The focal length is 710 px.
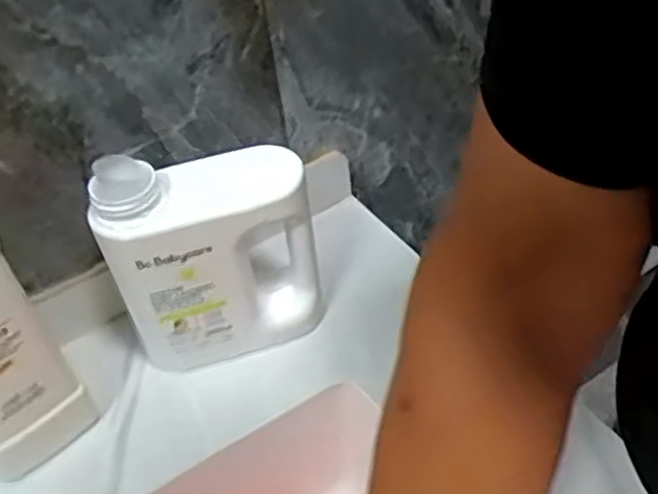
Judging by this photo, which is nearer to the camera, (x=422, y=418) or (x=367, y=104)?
(x=422, y=418)

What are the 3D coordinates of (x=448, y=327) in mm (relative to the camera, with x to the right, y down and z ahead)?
(52, 35, 305)

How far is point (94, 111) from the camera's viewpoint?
1.603 feet

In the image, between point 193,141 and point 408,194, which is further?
point 408,194

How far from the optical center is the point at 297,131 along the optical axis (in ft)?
2.037

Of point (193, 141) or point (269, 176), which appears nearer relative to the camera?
point (269, 176)

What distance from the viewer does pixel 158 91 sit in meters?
0.507

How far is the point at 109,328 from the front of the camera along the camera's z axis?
23.29 inches

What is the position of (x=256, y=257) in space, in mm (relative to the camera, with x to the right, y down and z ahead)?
(-65, 9, 635)

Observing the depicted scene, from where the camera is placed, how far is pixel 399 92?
0.662 m

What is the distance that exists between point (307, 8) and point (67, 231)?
0.819ft

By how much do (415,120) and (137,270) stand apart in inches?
13.72

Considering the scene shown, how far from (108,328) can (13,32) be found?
25.4cm

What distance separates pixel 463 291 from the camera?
0.299 m

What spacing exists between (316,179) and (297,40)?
134 millimetres

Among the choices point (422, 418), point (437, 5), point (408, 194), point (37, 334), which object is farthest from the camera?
point (408, 194)

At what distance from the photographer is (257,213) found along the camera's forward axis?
46.4 cm

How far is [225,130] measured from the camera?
22.37 inches

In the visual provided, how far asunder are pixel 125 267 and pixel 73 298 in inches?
4.86

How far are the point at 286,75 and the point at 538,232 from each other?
0.341 m

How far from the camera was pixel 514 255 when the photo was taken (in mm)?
291

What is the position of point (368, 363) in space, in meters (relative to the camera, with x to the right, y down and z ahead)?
(0.032, 0.095, 0.574)

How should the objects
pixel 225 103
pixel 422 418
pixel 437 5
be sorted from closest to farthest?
1. pixel 422 418
2. pixel 225 103
3. pixel 437 5
